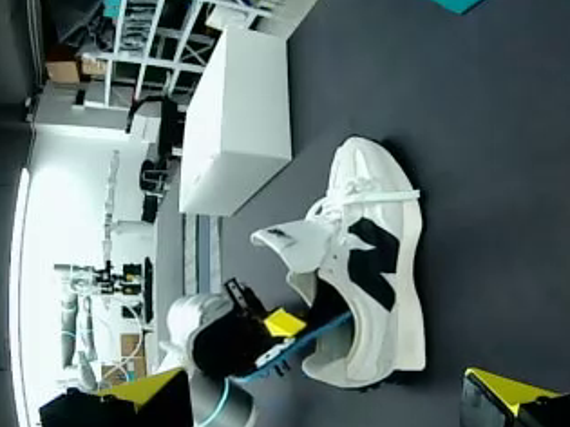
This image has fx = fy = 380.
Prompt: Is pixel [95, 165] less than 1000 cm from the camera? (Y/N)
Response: Y.

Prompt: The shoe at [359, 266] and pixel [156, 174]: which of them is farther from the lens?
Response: That's pixel [156, 174].

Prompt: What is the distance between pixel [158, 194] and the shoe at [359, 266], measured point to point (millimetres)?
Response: approx 3766 mm

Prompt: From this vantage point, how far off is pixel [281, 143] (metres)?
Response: Depth: 0.702 m.

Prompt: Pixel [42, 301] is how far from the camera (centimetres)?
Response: Approximately 399.2 cm.

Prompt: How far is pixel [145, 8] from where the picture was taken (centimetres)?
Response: I'd say 315.8 cm.

